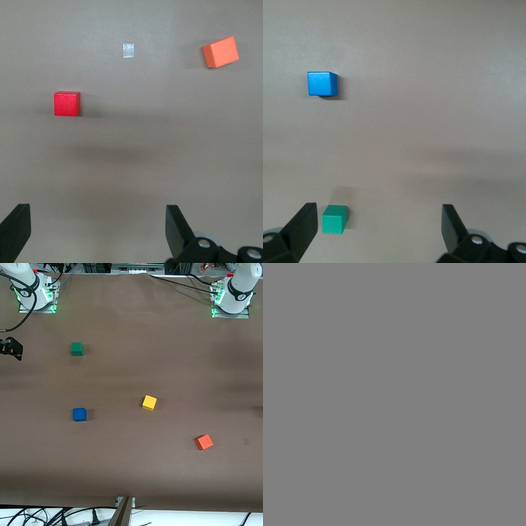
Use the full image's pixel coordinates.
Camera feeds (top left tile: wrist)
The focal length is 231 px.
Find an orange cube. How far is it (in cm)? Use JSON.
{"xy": [220, 52], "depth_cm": 46.9}
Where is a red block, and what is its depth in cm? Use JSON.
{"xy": [68, 103], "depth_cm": 49.5}
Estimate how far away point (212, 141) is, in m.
0.563
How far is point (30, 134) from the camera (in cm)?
56.5
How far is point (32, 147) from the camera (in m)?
0.572
